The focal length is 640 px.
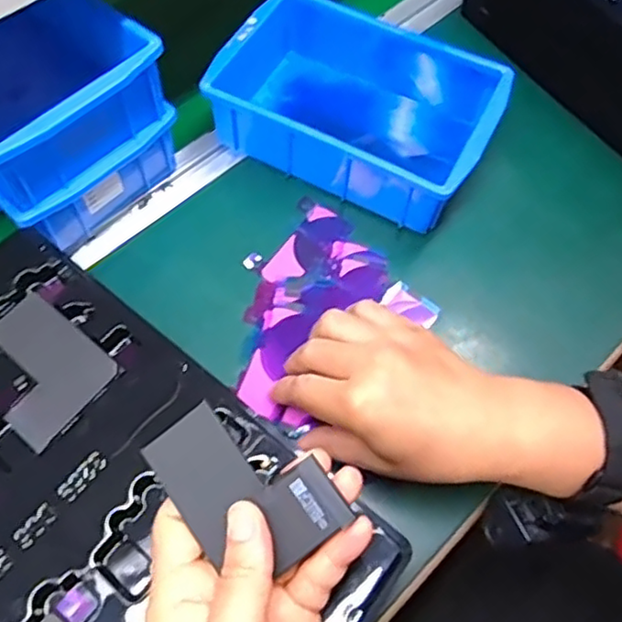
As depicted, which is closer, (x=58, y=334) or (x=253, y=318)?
(x=58, y=334)

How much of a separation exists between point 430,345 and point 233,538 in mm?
155

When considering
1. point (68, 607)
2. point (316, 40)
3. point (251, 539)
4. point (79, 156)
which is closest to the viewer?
point (251, 539)

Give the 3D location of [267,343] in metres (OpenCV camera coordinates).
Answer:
(-0.030, 0.022, 0.430)

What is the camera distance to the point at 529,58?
0.55 m

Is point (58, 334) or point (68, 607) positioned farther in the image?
point (58, 334)

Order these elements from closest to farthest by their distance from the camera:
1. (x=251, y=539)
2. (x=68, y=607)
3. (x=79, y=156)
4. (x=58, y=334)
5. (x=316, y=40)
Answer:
(x=251, y=539) < (x=68, y=607) < (x=58, y=334) < (x=79, y=156) < (x=316, y=40)

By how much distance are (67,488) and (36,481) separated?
0.061 feet

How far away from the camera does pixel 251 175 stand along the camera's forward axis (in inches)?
19.65

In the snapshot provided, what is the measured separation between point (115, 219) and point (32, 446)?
0.20 metres

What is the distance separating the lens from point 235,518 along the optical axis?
0.882ft

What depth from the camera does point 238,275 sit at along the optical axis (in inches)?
17.84

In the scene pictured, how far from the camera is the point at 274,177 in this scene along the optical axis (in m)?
0.49

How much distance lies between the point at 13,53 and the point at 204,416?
34.9cm

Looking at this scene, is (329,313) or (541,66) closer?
(329,313)

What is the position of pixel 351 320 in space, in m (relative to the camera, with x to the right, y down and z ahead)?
(0.023, 0.005, 0.374)

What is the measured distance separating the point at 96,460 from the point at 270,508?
108 mm

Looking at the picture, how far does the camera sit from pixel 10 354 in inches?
14.06

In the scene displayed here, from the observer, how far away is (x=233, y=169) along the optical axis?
505 millimetres

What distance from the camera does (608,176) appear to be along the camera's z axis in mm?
511

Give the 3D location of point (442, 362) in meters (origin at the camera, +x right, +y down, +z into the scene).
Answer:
(0.072, 0.027, 0.355)

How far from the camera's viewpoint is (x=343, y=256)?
1.524 ft

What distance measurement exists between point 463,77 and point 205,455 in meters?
0.35
